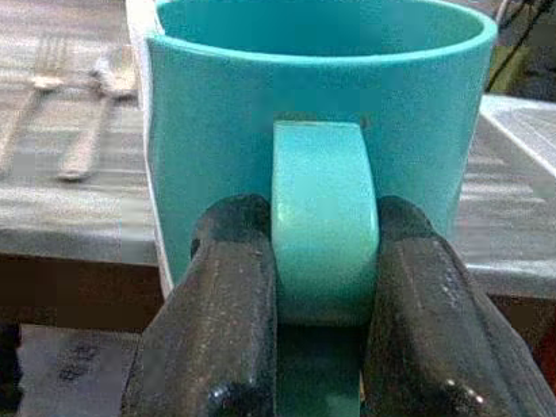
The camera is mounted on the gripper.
Relative to the camera, the spot at pixel (26, 108) sits at a depth of thirty-five centimetres.
When the spot at pixel (14, 69) and the spot at pixel (291, 324) are compared by camera distance, the farther is the spot at pixel (14, 69).
In camera coordinates, the spot at pixel (325, 352) has a depth of eight centimetres.
Compared with the spot at pixel (299, 161), the spot at pixel (415, 16) is farther from the lens by seven centimetres.
The range from the camera to the spot at pixel (543, 306) is thirty-one centimetres.
